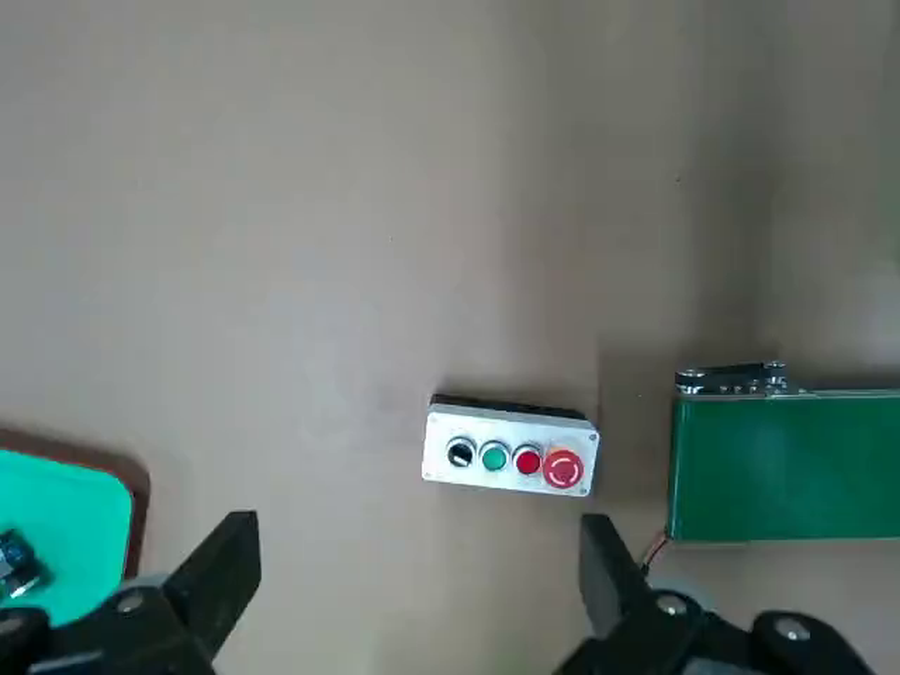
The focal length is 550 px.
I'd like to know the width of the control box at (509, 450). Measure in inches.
3.6 inches
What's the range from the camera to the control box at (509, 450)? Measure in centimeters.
53.5 centimeters
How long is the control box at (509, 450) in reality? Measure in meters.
0.172 meters
